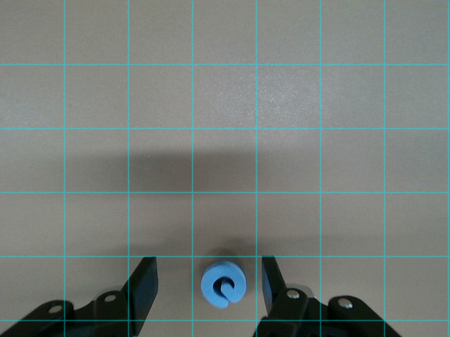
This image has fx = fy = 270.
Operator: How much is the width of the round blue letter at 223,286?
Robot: 0.032 meters
